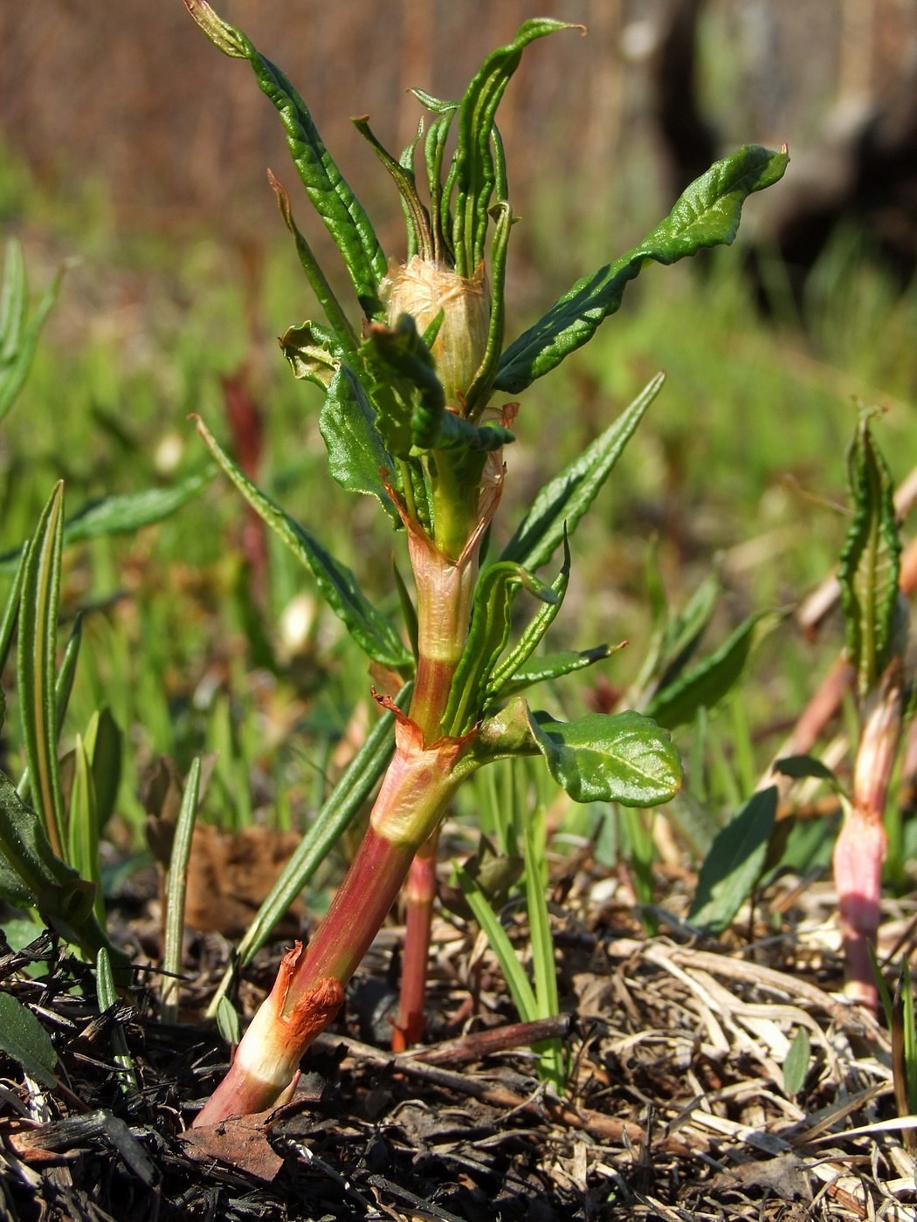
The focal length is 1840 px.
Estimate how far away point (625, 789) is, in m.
0.277
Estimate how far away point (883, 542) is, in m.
0.368
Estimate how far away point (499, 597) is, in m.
0.293
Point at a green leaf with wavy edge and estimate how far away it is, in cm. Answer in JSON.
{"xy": [42, 666], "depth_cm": 33.9}
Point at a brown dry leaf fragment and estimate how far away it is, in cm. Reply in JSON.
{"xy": [236, 1145], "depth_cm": 29.6}
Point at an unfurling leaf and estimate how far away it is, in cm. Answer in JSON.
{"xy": [663, 247], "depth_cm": 29.0}
